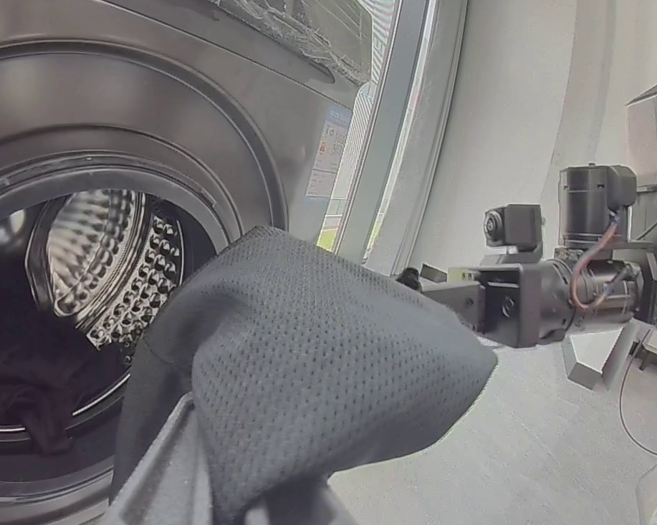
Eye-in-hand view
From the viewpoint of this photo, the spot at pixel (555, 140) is seven feet away.
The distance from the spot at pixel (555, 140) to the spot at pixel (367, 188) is four feet.
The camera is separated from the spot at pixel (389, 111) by seven feet.
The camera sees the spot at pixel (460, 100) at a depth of seven feet.
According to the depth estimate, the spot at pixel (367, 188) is seven feet from the camera.
